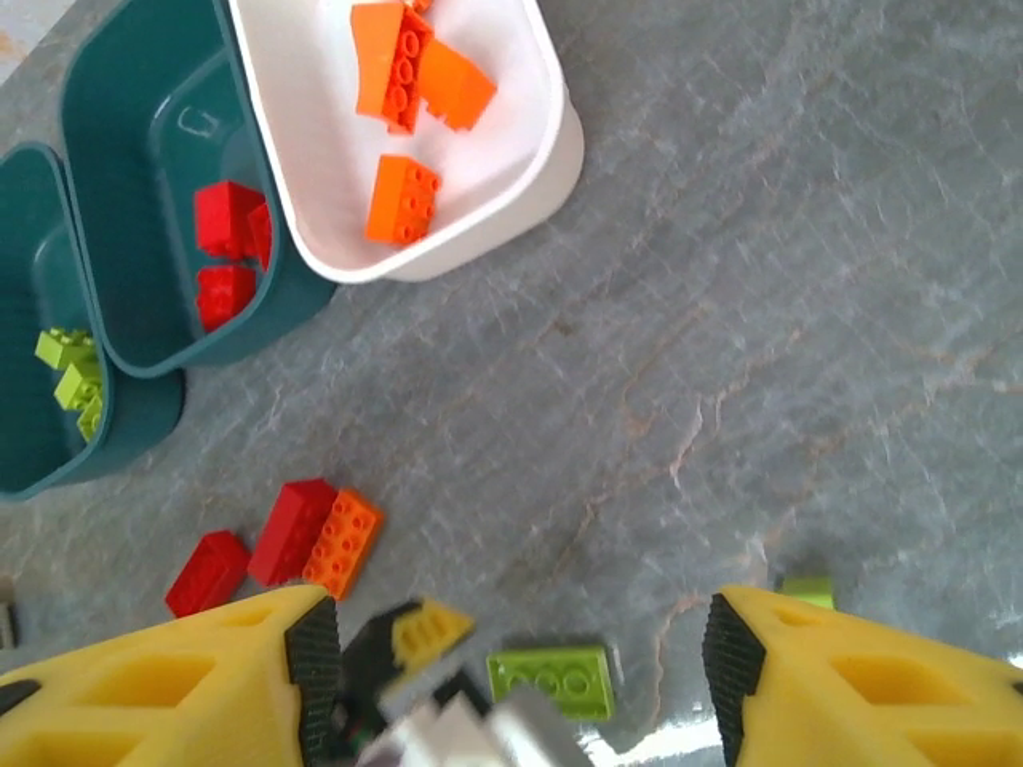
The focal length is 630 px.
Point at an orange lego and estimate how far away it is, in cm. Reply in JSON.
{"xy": [346, 539], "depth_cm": 37.2}
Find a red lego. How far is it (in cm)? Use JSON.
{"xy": [211, 576], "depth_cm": 40.8}
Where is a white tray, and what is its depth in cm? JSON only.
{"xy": [314, 123], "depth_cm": 37.5}
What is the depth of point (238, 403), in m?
0.433
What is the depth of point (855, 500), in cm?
27.1
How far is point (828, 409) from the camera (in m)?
0.277
